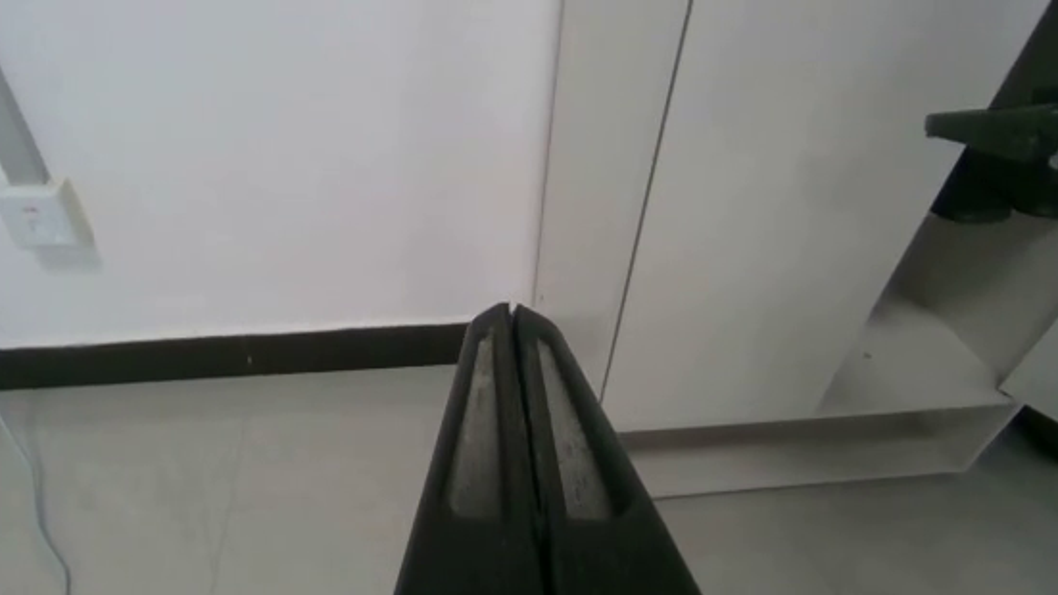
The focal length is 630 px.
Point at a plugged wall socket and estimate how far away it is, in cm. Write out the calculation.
Pixel: (43, 212)
Endpoints: (39, 187), (46, 246)
Size in pixels = √((46 - 39)² + (246 - 187)²) = 59 px
Actual size ≈ 6.9 cm
Distance = focal length × actual size / size in pixels = 630 × 6.9 / 59 = 73.7 cm
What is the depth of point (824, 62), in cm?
43.7
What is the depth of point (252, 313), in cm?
83.9
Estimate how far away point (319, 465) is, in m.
0.803
